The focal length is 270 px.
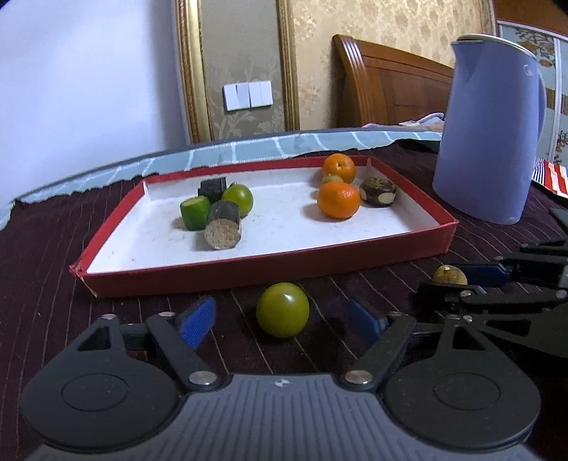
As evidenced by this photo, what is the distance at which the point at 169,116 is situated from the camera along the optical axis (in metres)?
0.80

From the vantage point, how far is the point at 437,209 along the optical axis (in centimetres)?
22.1

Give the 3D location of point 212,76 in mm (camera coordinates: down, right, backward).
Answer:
(-512, -223, -726)

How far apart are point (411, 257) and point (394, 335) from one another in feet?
0.47

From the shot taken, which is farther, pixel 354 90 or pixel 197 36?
pixel 354 90

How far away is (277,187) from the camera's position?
0.34 meters

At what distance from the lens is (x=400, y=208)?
278mm

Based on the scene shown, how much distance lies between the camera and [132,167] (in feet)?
1.64

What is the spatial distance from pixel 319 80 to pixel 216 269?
3.453 ft

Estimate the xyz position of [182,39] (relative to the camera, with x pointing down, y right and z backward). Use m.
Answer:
(-0.601, -0.303, -0.606)

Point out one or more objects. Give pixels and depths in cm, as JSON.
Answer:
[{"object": "tall blue-purple kettle", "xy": [492, 131], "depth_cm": 21.2}, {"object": "round green fruit", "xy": [282, 309], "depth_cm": 14.7}, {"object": "red tray", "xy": [270, 270], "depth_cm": 18.4}]

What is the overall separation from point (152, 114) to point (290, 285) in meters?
0.88

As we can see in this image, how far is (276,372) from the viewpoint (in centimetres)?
13.7

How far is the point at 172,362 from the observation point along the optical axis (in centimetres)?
6.6

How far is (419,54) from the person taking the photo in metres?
1.15

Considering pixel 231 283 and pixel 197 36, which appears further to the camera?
pixel 197 36

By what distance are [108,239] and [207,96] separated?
70.1cm
